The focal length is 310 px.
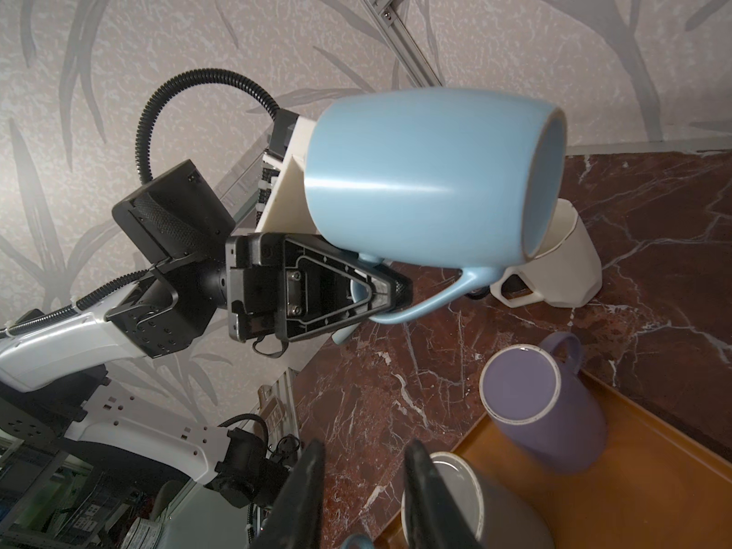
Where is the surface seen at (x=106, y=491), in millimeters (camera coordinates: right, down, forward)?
(-1648, 1292, 1922)

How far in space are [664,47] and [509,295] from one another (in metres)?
0.332

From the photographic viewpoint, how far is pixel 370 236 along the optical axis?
0.487 ft

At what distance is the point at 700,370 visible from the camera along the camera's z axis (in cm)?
27.5

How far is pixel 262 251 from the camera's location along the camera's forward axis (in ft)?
0.617

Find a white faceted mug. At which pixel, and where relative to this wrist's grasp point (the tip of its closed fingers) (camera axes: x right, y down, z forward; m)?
(560, 266), offset (0.208, -0.059, 0.236)

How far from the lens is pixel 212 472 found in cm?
44.1

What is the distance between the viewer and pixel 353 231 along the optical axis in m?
0.153

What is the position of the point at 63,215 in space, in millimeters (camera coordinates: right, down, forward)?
(-590, -109, 592)

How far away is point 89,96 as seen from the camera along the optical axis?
555 mm

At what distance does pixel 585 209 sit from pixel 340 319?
1.468 feet

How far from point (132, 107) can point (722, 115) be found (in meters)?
0.908

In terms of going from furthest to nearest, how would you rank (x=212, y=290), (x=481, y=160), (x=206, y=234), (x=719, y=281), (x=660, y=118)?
(x=660, y=118)
(x=719, y=281)
(x=212, y=290)
(x=206, y=234)
(x=481, y=160)

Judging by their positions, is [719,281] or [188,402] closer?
[719,281]

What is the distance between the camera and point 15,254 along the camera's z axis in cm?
58.5

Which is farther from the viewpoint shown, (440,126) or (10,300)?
(10,300)

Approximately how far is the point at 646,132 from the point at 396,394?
0.531m

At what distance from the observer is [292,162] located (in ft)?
0.669
